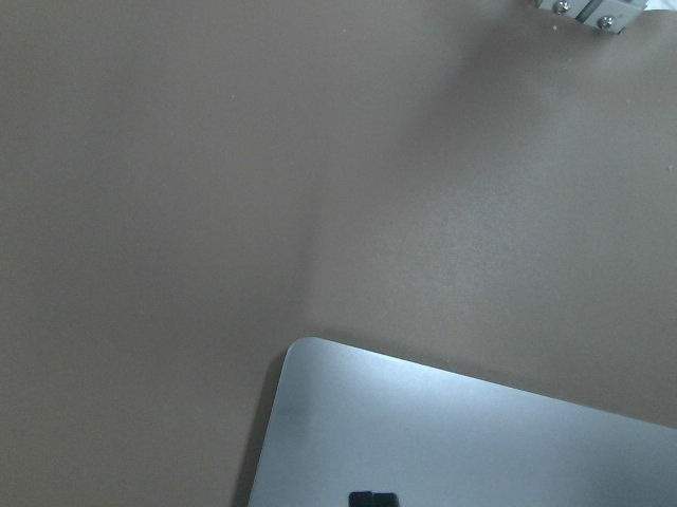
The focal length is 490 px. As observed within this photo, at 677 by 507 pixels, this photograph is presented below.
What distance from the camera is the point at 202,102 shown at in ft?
0.84

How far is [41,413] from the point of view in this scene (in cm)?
20.3

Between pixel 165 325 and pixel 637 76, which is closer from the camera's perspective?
pixel 165 325

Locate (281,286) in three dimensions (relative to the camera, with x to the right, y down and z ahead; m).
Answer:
(-0.027, 0.015, 0.238)

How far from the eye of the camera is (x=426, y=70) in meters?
0.29

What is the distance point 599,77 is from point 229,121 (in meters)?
0.24

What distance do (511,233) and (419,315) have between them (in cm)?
7.3

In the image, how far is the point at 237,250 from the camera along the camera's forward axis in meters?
0.24

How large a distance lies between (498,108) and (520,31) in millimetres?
64

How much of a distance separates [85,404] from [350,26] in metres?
0.24

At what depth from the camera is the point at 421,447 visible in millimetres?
223

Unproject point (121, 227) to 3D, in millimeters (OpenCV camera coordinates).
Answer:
(-102, -13, 231)

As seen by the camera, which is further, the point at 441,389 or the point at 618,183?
the point at 618,183

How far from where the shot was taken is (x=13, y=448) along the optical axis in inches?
7.76

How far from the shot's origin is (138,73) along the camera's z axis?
0.26 metres

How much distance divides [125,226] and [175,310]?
0.05 m

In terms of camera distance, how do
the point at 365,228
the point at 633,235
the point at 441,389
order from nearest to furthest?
the point at 441,389 → the point at 365,228 → the point at 633,235

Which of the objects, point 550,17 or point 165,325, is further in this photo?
point 550,17

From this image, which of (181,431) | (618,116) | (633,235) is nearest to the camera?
(181,431)

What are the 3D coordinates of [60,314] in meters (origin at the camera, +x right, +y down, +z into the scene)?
(-0.122, 0.026, 0.215)

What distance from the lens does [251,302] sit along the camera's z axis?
0.23 metres

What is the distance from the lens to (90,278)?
0.22 meters
